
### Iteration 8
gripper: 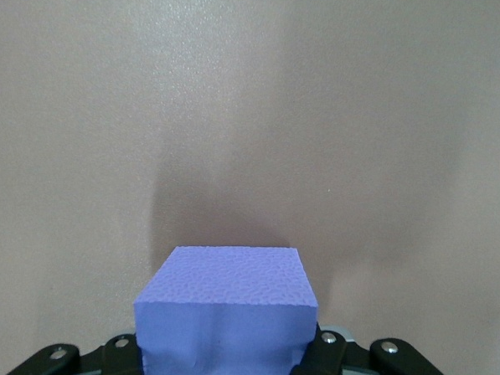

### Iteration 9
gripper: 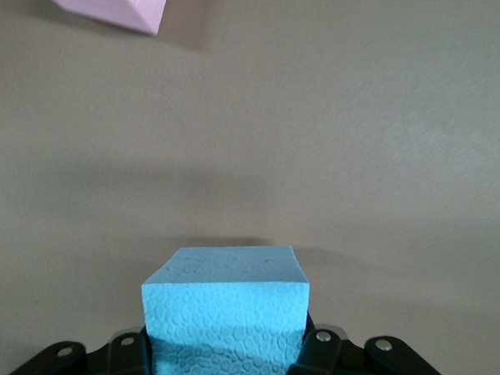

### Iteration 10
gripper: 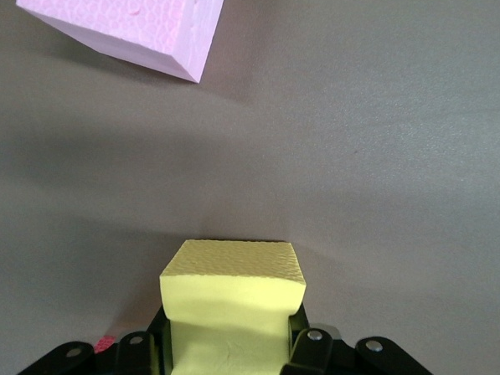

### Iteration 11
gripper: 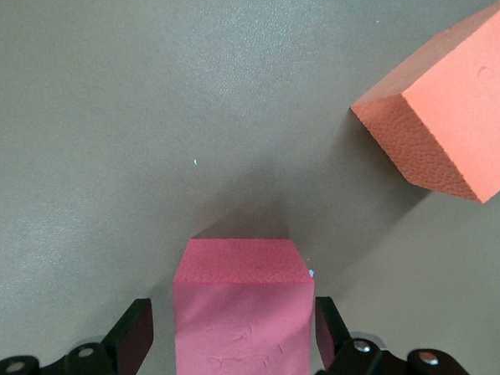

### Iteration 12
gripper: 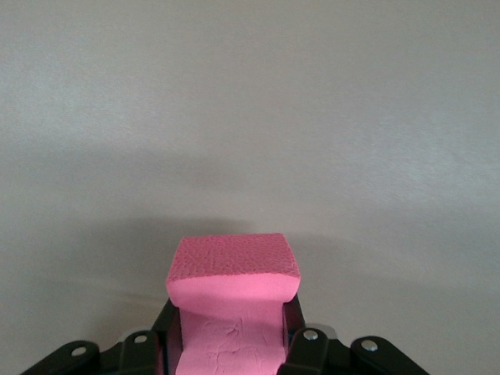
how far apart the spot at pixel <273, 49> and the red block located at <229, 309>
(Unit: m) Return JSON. {"value_m": 0.193}
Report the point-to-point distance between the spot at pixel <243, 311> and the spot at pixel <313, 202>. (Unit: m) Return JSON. {"value_m": 0.133}
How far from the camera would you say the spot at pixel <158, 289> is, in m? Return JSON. {"value_m": 0.266}
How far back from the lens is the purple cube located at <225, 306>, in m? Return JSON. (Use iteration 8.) {"value_m": 0.104}
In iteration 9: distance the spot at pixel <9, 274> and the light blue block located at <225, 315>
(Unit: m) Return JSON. {"value_m": 0.186}
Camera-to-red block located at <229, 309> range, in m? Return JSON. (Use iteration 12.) {"value_m": 0.141}
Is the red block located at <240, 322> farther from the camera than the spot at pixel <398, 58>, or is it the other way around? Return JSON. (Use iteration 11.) {"value": "spot at pixel <398, 58>"}
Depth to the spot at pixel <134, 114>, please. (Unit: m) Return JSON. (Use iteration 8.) {"value_m": 0.158}
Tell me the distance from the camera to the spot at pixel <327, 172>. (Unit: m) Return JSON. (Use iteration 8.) {"value_m": 0.162}
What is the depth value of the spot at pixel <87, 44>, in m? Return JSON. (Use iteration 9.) {"value_m": 0.200}
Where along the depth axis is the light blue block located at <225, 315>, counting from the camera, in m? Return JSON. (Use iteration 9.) {"value_m": 0.108}
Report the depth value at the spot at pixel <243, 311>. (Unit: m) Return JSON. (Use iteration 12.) {"value_m": 0.141}
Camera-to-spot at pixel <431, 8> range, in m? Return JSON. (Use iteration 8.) {"value_m": 0.153}
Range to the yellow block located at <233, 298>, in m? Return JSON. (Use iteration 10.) {"value_m": 0.121}
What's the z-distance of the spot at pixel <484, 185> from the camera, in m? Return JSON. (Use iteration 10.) {"value_m": 0.183}
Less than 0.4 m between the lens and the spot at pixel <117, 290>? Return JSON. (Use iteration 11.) {"value": true}
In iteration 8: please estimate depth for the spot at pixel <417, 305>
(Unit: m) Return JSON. {"value_m": 0.170}
